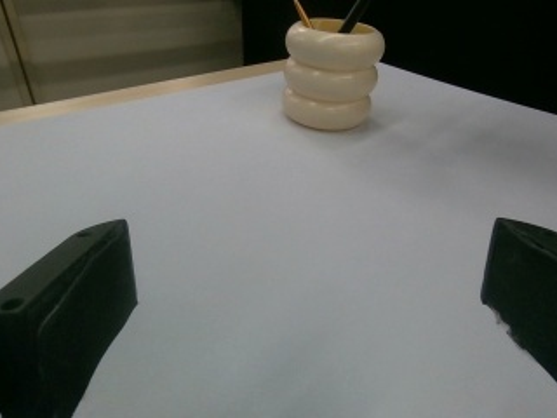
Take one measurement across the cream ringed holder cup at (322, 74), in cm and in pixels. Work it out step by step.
Physical size: about 9.7 cm
Endpoints: (284, 72), (376, 77)
Size in the image = sqrt((376 - 284)^2 + (77 - 72)^2) = 92 px
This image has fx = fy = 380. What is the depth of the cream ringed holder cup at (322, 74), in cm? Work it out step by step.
Depth = focal length * physical size / size in the image = 380 * 9.7 / 92 = 40.1 cm
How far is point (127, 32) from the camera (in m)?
1.48
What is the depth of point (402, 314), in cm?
21.7
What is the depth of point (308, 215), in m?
0.29
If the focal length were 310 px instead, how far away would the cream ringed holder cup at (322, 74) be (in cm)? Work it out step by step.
Depth = focal length * physical size / size in the image = 310 * 9.7 / 92 = 32.7 cm
